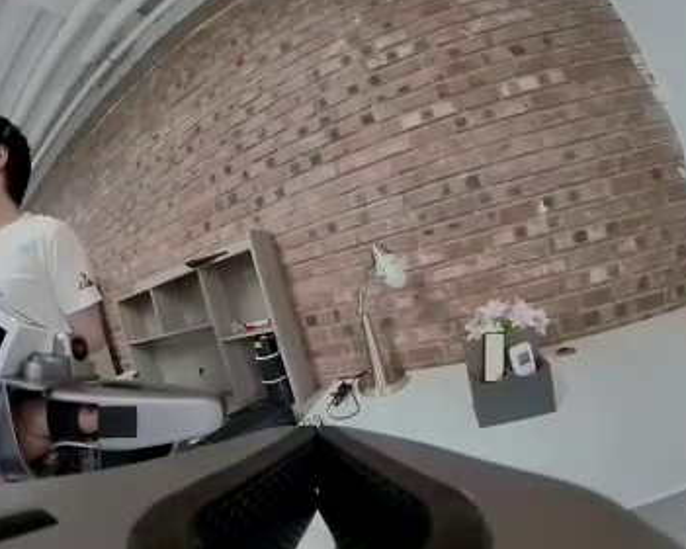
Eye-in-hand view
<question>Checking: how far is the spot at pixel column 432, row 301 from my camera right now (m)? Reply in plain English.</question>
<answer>The spot at pixel column 432, row 301 is at a depth of 0.891 m.</answer>
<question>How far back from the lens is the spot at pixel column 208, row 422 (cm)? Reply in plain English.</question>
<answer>In camera coordinates, the spot at pixel column 208, row 422 has a depth of 14.4 cm.</answer>
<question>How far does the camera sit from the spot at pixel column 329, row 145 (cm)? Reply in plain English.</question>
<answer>The depth of the spot at pixel column 329, row 145 is 93.7 cm.</answer>
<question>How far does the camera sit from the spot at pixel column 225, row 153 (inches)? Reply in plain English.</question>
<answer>From the viewpoint of this photo, the spot at pixel column 225, row 153 is 42.1 in away.</answer>
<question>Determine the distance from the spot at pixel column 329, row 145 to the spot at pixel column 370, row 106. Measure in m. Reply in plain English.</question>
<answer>The spot at pixel column 329, row 145 and the spot at pixel column 370, row 106 are 0.183 m apart.</answer>
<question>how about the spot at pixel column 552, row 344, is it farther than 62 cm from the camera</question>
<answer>yes</answer>
